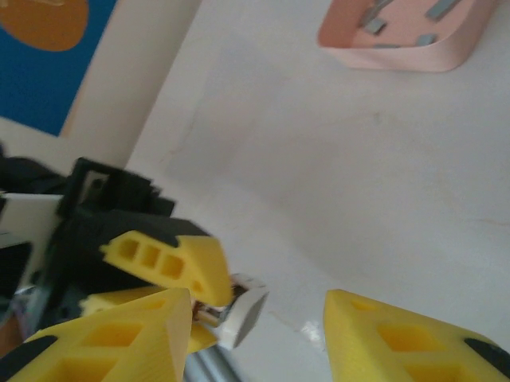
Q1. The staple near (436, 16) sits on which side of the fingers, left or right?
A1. Easy: right.

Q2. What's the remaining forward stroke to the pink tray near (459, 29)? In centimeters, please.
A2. The pink tray near (459, 29): 16.5 cm.

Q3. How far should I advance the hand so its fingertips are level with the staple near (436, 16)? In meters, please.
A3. About 0.228 m, forward only.

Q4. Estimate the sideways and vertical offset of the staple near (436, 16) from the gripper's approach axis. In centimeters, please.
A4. Move the gripper 14.8 cm right and 8.6 cm up.

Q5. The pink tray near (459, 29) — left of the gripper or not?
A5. No

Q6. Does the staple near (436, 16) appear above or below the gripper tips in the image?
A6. In the image, the staple near (436, 16) is above the gripper tips.

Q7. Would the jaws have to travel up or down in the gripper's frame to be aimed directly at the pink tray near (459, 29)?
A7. It's up.

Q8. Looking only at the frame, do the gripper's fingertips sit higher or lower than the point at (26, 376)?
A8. In the frame, the gripper's fingertips appear higher than the point at (26, 376).

